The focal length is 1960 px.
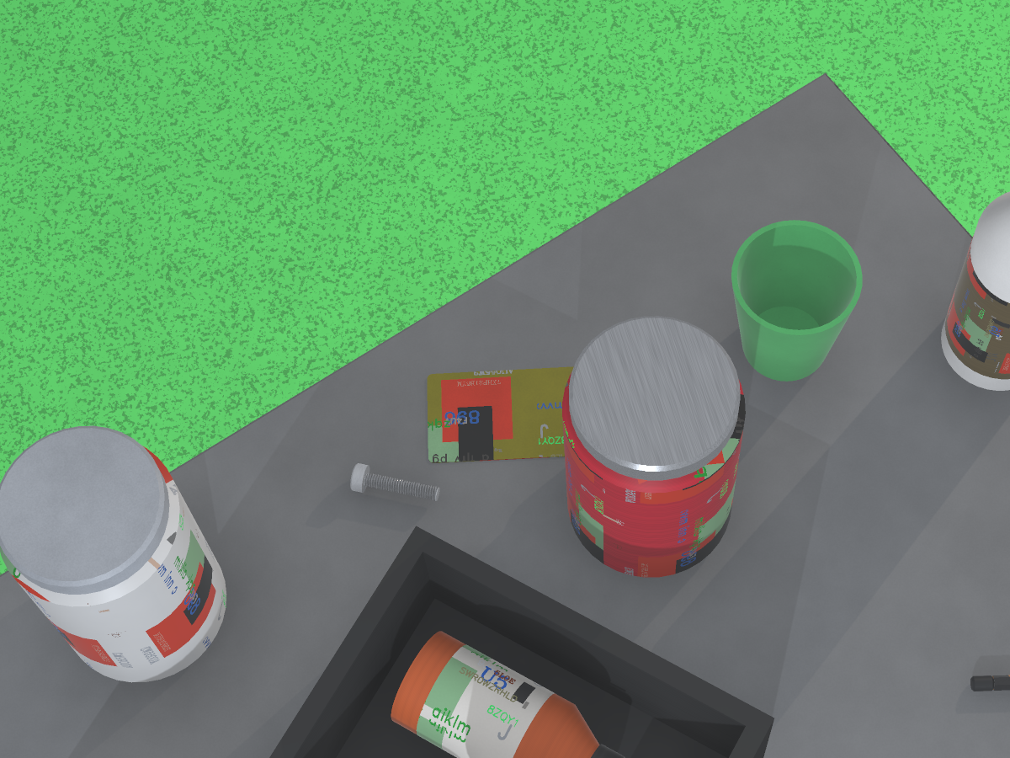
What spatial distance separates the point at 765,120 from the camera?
1.16 meters

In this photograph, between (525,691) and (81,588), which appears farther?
(525,691)

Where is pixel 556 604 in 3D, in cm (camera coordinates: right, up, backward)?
(2.5, -11.0, -96.0)

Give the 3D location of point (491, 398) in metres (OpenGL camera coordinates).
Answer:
(-0.008, -0.011, -1.090)

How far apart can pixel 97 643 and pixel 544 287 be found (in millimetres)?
327

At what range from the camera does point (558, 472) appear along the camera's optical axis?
42.14 inches

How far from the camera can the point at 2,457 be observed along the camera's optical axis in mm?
2041

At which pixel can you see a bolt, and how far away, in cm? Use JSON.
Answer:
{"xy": [389, 483], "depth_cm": 106.2}

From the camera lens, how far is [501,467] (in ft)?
3.52

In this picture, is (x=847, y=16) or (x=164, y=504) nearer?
(x=164, y=504)

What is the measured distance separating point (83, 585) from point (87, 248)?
1294mm

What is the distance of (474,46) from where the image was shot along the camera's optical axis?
223.0cm

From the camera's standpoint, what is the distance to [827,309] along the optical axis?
1.08m

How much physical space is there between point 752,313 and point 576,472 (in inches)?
5.35

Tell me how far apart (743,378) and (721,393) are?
166mm

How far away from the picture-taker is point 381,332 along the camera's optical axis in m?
2.08

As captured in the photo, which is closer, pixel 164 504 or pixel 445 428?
pixel 164 504

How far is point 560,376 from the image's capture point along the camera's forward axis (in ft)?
3.59
